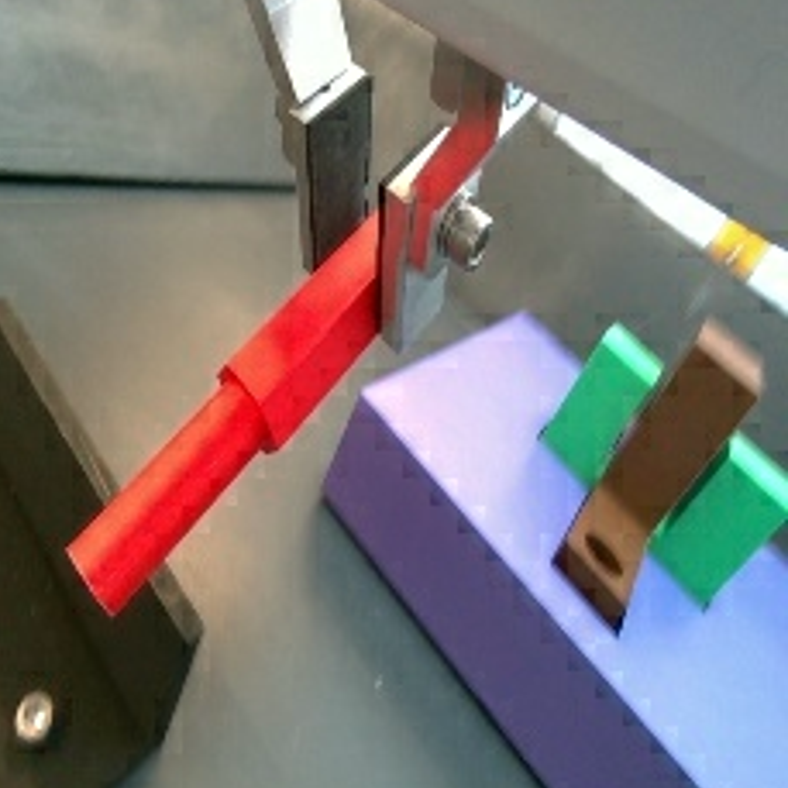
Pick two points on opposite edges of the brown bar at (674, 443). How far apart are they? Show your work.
Physical size ≈ 12.5 cm
Edge pixels: (584, 594), (735, 343)
Size in the image = √((735 − 584)² + (594 − 343)²) = 293 px
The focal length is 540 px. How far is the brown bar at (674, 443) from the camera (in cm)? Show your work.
Depth = focal length × physical size ÷ size in the image = 540 × 12.5 ÷ 293 = 23.0 cm
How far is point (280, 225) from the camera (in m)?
0.46
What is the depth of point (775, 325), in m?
0.41
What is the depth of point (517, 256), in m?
0.50
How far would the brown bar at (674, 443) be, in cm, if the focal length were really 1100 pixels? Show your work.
Depth = focal length × physical size ÷ size in the image = 1100 × 12.5 ÷ 293 = 46.9 cm
